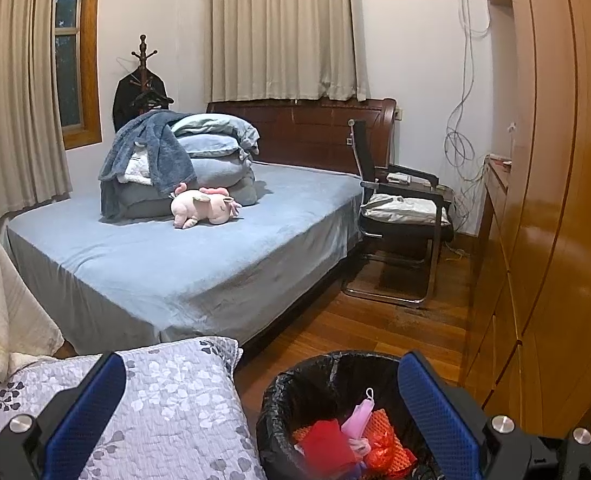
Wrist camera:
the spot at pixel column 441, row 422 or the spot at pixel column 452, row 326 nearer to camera spot at pixel column 441, row 422
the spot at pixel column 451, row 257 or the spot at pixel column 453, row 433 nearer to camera spot at pixel column 453, row 433
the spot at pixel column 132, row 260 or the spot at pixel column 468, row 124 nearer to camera spot at pixel column 132, row 260
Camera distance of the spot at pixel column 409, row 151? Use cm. 236
